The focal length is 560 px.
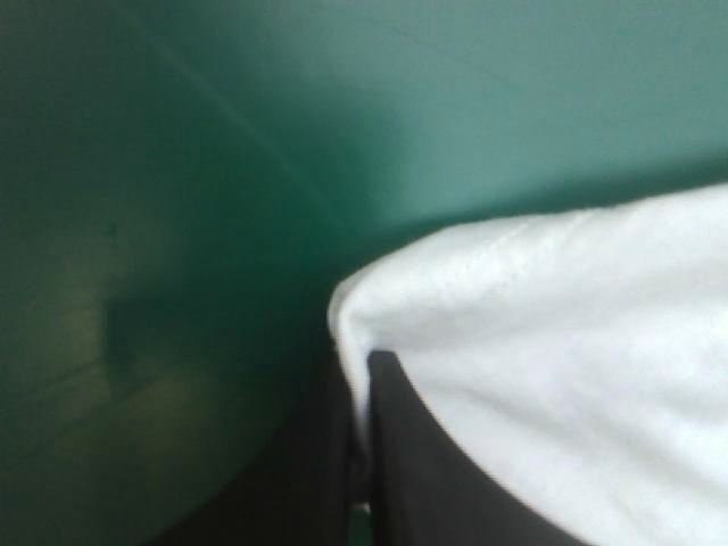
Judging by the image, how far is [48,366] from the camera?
12.5cm

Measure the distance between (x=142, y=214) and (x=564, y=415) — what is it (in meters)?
0.102

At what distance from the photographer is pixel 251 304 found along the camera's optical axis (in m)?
0.124

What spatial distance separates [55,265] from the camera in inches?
4.74

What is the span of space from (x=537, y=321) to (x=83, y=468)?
0.107 meters

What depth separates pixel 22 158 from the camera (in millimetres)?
116

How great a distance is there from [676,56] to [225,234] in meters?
0.101

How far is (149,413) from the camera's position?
0.128m

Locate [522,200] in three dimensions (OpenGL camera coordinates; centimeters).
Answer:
(3.5, 1.0, -12.2)

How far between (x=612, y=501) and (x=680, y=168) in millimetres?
77

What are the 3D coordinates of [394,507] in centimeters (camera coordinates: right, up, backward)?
(0.4, -3.1, -6.6)

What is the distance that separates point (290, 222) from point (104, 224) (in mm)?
39

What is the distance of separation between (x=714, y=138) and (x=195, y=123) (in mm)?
109

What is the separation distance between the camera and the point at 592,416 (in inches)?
5.01

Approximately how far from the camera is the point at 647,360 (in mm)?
123

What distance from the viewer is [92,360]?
0.125 metres

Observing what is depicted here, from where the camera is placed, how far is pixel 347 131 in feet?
0.385

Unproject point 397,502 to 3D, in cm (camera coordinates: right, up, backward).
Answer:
(0.4, -3.0, -6.7)
